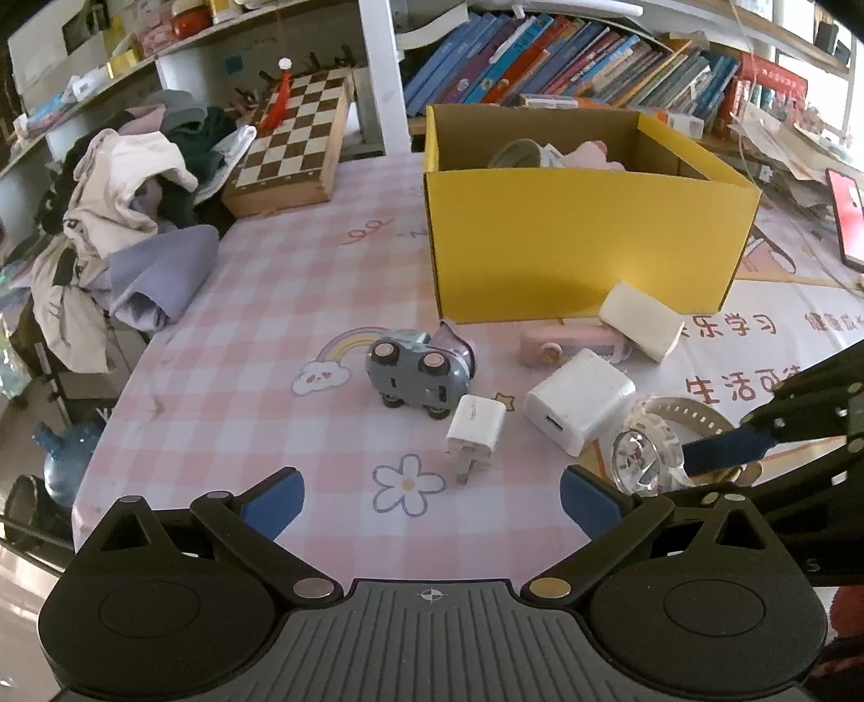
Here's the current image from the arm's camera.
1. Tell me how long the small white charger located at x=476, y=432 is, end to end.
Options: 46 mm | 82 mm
46 mm
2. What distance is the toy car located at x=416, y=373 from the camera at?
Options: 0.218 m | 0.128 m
0.218 m
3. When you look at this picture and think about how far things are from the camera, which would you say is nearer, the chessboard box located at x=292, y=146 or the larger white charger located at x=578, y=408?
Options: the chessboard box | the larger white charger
the larger white charger
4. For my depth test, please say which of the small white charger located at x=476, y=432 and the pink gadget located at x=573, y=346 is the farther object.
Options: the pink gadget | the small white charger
the pink gadget
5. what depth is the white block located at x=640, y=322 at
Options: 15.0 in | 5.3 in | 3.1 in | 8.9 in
8.9 in
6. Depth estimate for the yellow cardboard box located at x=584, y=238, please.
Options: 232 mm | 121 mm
232 mm
